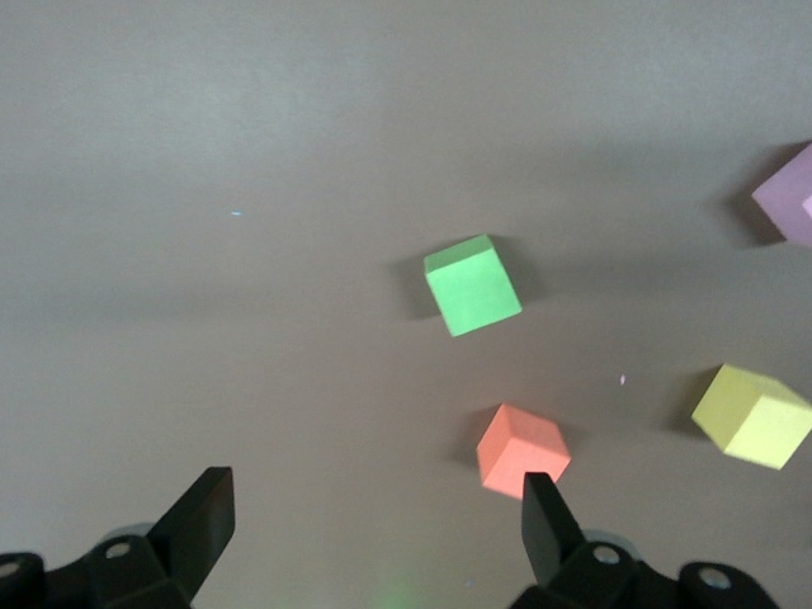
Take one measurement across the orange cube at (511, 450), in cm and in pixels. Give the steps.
Physical size: about 8.8 cm
Endpoints: (478, 466), (558, 428)
Apparent size = sqrt((558 - 478)^2 + (466 - 428)^2) = 89 px
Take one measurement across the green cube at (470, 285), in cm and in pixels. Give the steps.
Physical size: about 6.0 cm
Endpoints: (436, 301), (505, 270)
Apparent size = sqrt((505 - 436)^2 + (301 - 270)^2) = 76 px
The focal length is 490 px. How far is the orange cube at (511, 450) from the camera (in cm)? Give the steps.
Depth = focal length * physical size / apparent size = 490 * 8.8 / 89 = 48.4 cm
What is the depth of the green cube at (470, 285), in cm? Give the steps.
Depth = focal length * physical size / apparent size = 490 * 6.0 / 76 = 38.7 cm
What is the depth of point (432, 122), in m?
0.407
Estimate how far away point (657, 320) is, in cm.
46.5
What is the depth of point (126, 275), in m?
0.460
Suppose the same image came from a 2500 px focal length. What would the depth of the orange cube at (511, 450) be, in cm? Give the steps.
Depth = focal length * physical size / apparent size = 2500 * 8.8 / 89 = 247.2 cm
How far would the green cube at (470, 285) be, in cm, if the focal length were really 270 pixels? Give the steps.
Depth = focal length * physical size / apparent size = 270 * 6.0 / 76 = 21.3 cm
